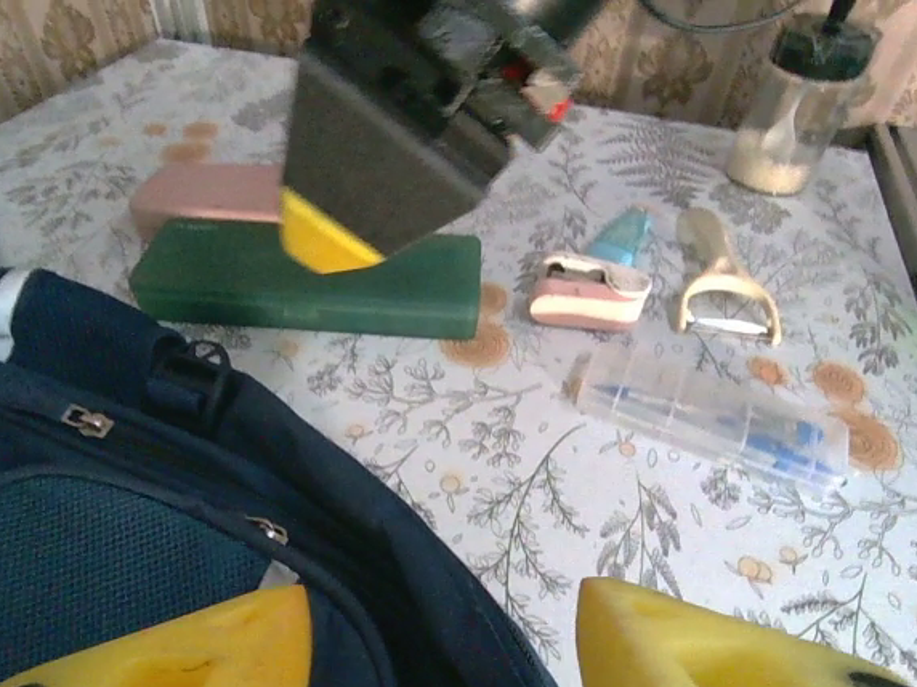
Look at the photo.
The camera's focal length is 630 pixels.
The buckle is positioned to the gripper's left.
Lining the jaws up with the pink case at [181, 191] requires a translation of 16.4 cm to the left and 1.0 cm up.
The sideways correction needed to align the end effector with the navy fabric backpack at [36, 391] is 15.4 cm to the left.
